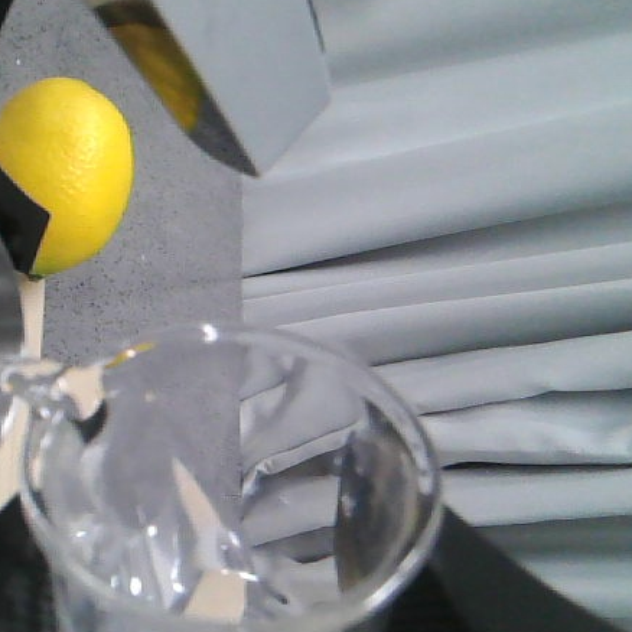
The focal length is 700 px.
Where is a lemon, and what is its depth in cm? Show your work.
Pixel: (58, 137)
Endpoints: (36, 82), (98, 250)
Span in pixels = √((98 - 36)² + (250 - 82)²) = 179 px
Actual span ≈ 7.3 cm
Depth = focal length × actual span / span in pixels = 700 × 7.3 / 179 = 28.5 cm
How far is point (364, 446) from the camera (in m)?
0.11
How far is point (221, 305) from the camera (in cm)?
62.3
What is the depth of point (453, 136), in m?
0.65
